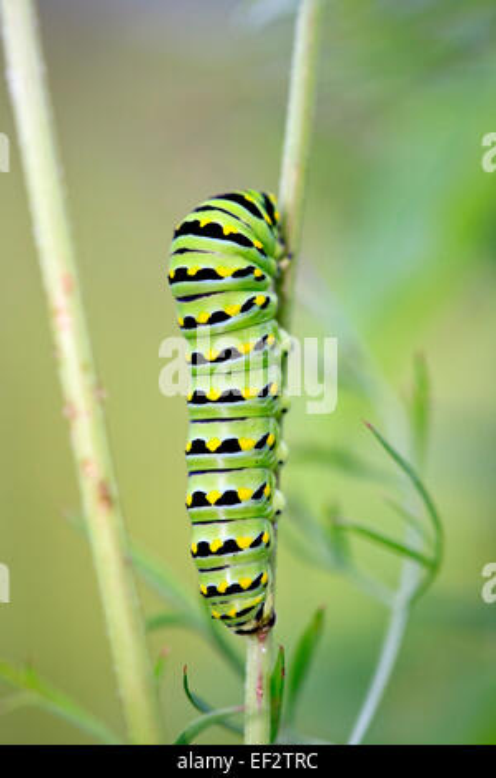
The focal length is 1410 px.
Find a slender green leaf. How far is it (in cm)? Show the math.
Location: (425, 504)
Opposite edges: (371, 424), (437, 573)
Size in pixels = sqrt((437 - 371)^2 + (573 - 424)^2) = 163 px
Real size: about 1.6 cm
Depth = focal length * real size / size in pixels = 1410 * 1.6 / 163 = 13.8 cm
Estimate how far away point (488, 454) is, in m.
0.20
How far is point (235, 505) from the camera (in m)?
0.15
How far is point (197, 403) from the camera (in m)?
0.15
